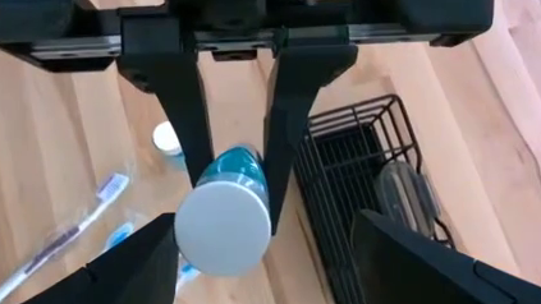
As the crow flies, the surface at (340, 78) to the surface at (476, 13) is 271 mm.
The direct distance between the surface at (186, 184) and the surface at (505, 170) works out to 303 mm.
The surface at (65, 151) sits 392 mm from the camera.
